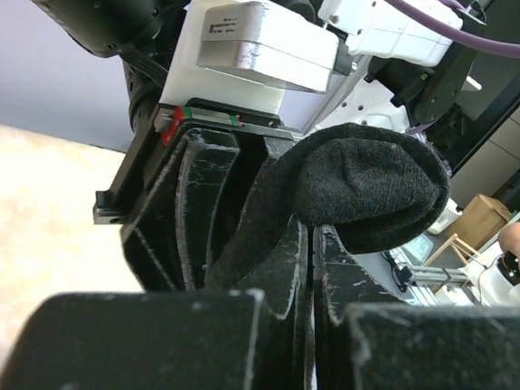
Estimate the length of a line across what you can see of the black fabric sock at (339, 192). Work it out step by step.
True span ≈ 7.8 cm
Opposite edges: (241, 217), (446, 167)
Apparent span = √((446 - 241)² + (217 - 167)²) = 211 px
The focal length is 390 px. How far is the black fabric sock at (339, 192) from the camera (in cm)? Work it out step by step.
Distance = focal length · true span / apparent span = 390 · 7.8 / 211 = 14.4 cm
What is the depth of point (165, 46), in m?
0.212
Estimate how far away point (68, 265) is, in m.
0.420
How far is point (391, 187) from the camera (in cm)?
13.7
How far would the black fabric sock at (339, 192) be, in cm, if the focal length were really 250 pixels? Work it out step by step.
Distance = focal length · true span / apparent span = 250 · 7.8 / 211 = 9.2 cm
